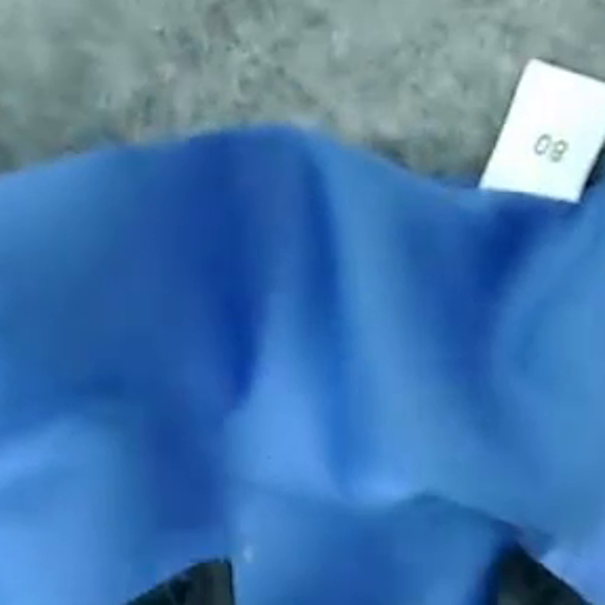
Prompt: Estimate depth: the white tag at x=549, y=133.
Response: approximately 127 millimeters

